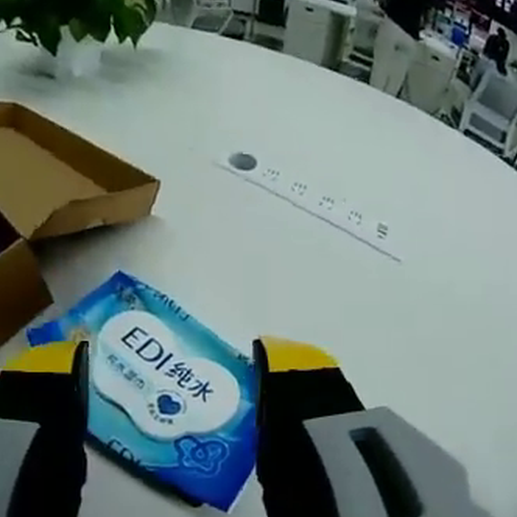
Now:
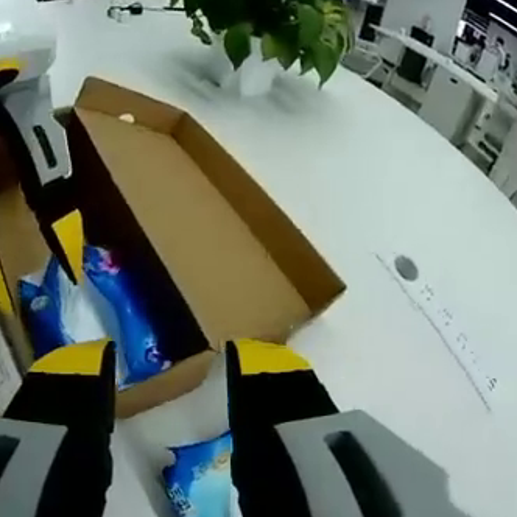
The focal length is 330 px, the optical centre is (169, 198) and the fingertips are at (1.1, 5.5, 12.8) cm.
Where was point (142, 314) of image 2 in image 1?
out of view
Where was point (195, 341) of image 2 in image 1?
[14, 239]
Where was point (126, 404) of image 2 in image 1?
out of view
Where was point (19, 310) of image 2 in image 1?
out of view
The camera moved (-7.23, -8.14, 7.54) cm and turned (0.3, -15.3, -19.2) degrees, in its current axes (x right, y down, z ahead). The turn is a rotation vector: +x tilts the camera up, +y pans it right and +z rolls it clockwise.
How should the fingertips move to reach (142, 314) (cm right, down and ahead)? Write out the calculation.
Same point in image 1: out of view, so can't triangulate
Depth ~ 23.0 cm
Right of the camera ~ -2.0 cm
Down from the camera ~ 8.4 cm
Offset = (right, down, depth) - fingertips = (-2.0, 8.4, 23.0) - (1.1, 5.5, 12.8) = (-3.1, 2.9, 10.2) cm
Between the fingers? no
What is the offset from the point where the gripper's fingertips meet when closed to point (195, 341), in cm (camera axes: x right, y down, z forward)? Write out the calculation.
Same point in image 1: (14, 239)
Lens distortion: too large to triangulate
Depth ~ 18.1 cm
Right of the camera ~ 1.5 cm
Down from the camera ~ 8.4 cm
Offset = (right, down, depth) - fingertips = (1.5, 8.4, 18.1) - (1.1, 5.5, 12.8) = (0.4, 2.9, 5.3) cm
Between the fingers? no
